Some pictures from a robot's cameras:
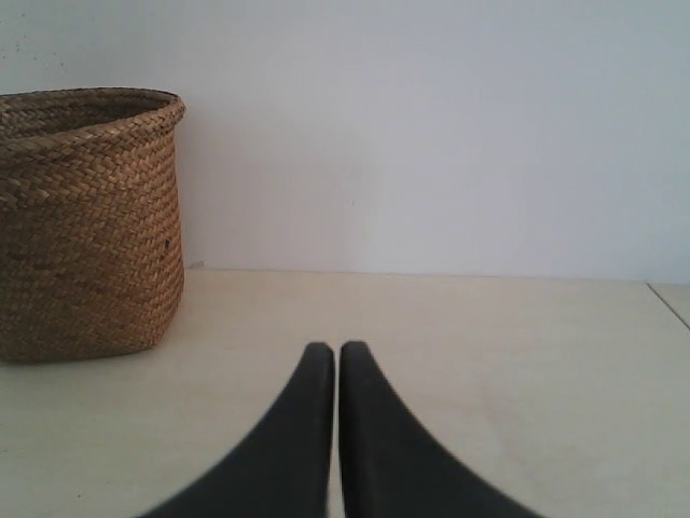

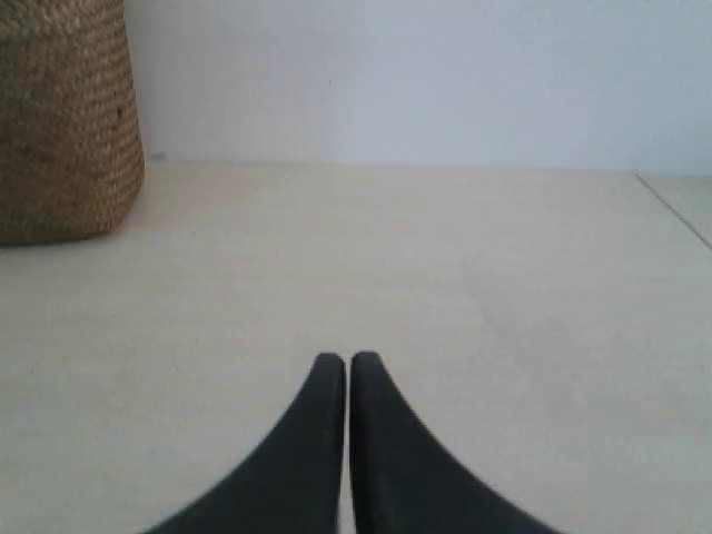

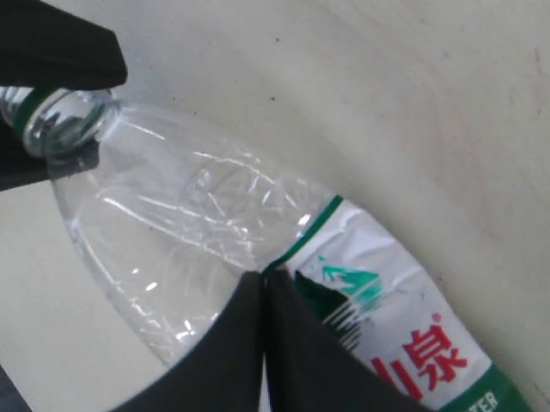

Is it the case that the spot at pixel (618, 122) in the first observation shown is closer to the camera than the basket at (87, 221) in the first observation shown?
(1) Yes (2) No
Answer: (2) No
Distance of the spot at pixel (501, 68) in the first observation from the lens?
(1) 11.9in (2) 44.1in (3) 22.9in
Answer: (3) 22.9in
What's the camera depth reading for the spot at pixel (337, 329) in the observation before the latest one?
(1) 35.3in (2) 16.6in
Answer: (2) 16.6in
